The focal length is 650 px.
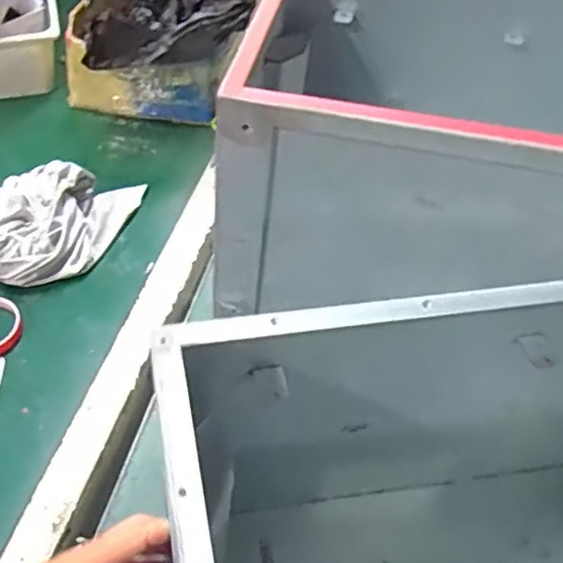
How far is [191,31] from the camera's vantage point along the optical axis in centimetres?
90.6

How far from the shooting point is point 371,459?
59.7cm

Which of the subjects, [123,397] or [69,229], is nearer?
[123,397]

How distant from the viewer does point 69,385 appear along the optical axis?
0.698m

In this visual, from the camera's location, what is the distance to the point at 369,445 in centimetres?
57.1

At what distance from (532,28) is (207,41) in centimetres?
41.8

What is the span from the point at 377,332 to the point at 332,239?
25.2cm

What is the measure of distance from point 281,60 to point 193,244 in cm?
25.1

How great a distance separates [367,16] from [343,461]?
0.516 meters

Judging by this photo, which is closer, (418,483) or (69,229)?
(418,483)

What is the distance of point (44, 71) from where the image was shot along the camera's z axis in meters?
1.041

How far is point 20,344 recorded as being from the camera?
72.7 centimetres

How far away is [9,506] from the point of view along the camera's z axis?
594 mm

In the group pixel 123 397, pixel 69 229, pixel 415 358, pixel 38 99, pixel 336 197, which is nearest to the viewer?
pixel 415 358

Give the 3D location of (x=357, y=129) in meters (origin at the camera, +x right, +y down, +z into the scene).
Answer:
(0.061, -0.127, 0.556)

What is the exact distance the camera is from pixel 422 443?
0.599 metres

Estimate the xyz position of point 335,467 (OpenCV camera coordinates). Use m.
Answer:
(0.047, 0.169, 0.596)

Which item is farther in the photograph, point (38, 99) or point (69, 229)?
point (38, 99)

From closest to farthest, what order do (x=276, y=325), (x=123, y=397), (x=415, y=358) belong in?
(x=276, y=325), (x=415, y=358), (x=123, y=397)

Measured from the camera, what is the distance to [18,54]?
1.007 metres

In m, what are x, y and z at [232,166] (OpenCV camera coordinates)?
(-0.047, -0.108, 0.614)

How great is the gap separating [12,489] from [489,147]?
536mm

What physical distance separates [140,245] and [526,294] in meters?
0.547
